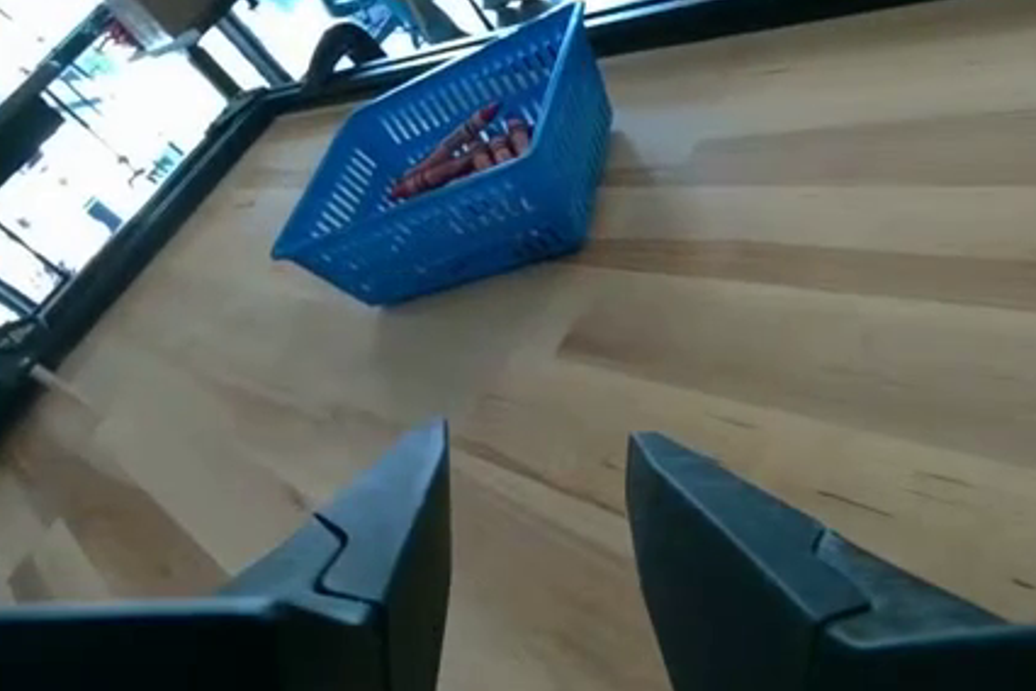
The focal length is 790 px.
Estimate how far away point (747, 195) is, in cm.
29.1
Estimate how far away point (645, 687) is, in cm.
19.8
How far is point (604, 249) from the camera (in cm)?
32.2
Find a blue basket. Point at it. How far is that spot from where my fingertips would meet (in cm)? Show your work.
Where the fingertips would meet: pixel (559, 459), depth: about 10.9 cm
Blue basket: pixel (390, 249), depth: about 35.0 cm
Forward = object depth - fingertip depth = 35.0 - 10.9 = 24.1 cm
Right of the fingertips: about -5.2 cm
Down from the fingertips: about -5.2 cm
Total distance = sqrt(forward^2 + right^2 + down^2) = sqrt(24.1^2 + (-5.2)^2 + (-5.2)^2) = 25.2 cm
